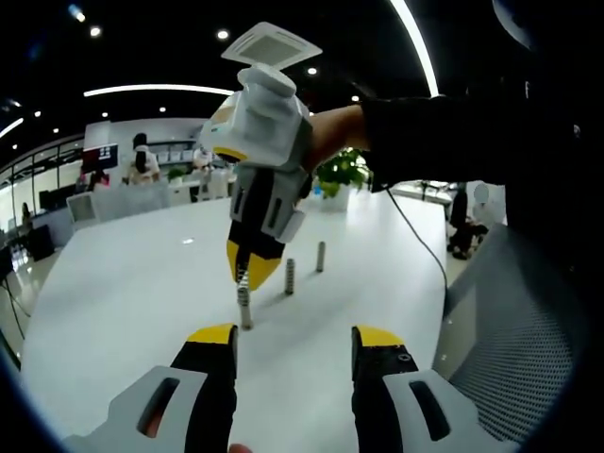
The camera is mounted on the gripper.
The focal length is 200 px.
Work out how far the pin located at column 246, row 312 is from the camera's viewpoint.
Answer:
roughly 21.8 cm
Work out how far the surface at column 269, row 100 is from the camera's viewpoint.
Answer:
roughly 10.3 cm
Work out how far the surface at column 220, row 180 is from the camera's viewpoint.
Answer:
roughly 273.1 cm
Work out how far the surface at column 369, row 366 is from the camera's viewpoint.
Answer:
roughly 7.1 cm
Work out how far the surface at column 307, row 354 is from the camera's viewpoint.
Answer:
roughly 19.1 cm
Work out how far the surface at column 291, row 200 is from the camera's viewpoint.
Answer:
roughly 16.7 cm
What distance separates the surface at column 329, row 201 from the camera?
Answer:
roughly 92.7 cm
